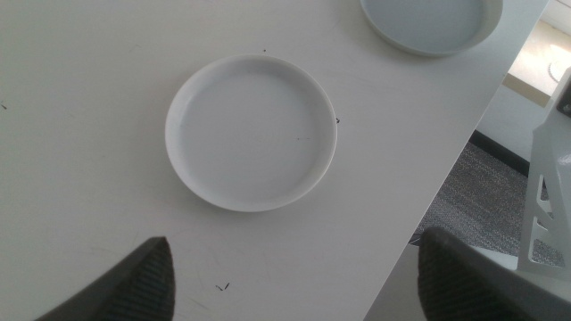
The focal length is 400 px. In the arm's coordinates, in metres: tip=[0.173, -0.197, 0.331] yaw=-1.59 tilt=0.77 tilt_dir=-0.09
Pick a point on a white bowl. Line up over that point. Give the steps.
White bowl: at (252, 133)
Spot straight below the gripper: (275, 313)
Gap right in the picture ≈ -0.022 m
Gap up in the picture ≈ 0.180 m
Picture right, in the arm's axes = (cos(yaw), sin(yaw)) = (cos(-1.59), sin(-1.59)) = (-0.019, -1.000)
Picture up, in the arm's axes = (-sin(yaw), cos(yaw)) = (1.000, -0.019)
Move = gap right × picture right + gap up × picture up = -0.022 × (-0.019, -1.000) + 0.180 × (1.000, -0.019) = (0.180, 0.019) m
New position = tip + move = (0.173, -0.197) + (0.180, 0.019) = (0.353, -0.178) m
Length of the move = √(0.180² + 0.019²) = 0.181 m
Lined up to begin with (within 0.02 m)? 0.181 ≥ 0.02, so no
